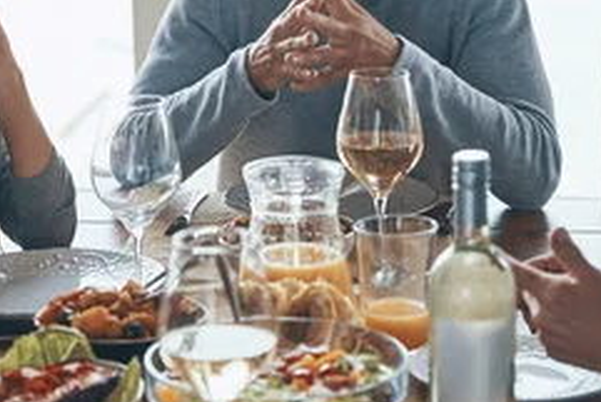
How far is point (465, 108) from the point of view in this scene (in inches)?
97.9

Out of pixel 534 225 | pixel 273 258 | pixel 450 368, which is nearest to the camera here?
pixel 450 368

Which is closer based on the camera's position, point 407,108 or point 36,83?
point 407,108

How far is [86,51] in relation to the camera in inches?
192

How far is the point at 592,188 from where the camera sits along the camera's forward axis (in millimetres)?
4800

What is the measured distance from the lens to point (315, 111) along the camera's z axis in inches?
109

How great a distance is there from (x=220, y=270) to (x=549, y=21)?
352 cm

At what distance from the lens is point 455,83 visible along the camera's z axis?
250 centimetres

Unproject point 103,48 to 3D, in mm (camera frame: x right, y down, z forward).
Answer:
(-555, -429, 4849)

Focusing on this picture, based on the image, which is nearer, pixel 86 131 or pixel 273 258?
pixel 273 258

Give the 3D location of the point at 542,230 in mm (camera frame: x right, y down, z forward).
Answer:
(313, 39, 2264)

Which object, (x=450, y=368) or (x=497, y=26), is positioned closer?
(x=450, y=368)

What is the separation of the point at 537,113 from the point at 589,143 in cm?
222

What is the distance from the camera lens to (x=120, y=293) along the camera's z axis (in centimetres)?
177

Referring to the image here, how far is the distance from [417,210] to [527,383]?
0.68 m

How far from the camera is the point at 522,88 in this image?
2.69m

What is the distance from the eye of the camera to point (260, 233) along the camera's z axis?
1732 millimetres

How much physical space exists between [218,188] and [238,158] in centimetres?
6

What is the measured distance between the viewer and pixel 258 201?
5.84ft

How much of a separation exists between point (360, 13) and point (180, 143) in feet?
1.15

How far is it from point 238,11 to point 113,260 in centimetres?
87

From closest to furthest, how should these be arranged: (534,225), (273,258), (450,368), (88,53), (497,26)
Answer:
(450,368), (273,258), (534,225), (497,26), (88,53)

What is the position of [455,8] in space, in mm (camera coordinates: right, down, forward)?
(248, -308, 2785)
